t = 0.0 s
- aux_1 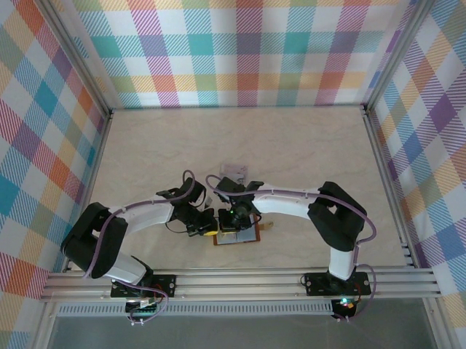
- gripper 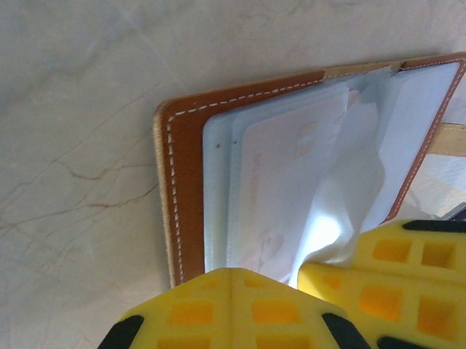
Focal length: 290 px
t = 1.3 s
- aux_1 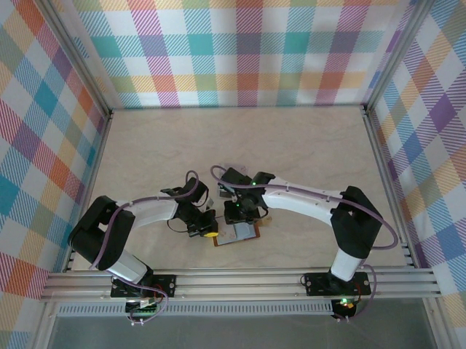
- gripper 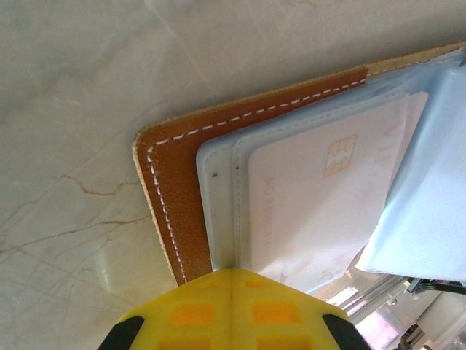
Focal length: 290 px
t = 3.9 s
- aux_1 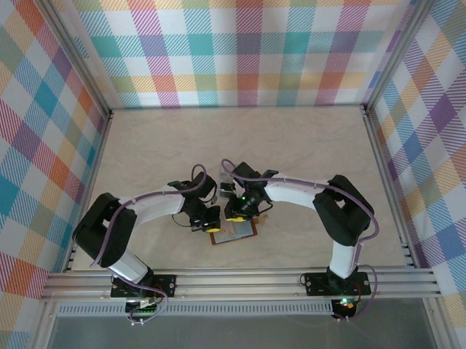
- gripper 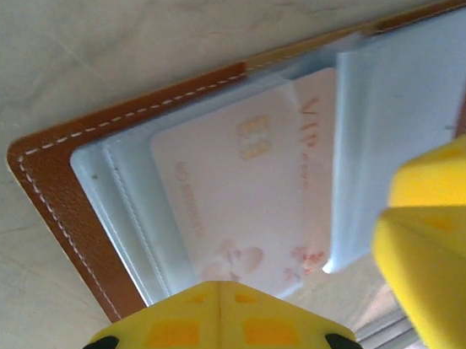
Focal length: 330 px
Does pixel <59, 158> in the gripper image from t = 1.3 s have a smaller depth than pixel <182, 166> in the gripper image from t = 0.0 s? Yes
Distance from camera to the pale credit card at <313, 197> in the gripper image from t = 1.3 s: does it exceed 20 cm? No
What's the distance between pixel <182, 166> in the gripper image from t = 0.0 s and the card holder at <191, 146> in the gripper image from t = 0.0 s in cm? About 0.6 cm
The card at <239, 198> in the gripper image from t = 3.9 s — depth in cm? About 9.3 cm
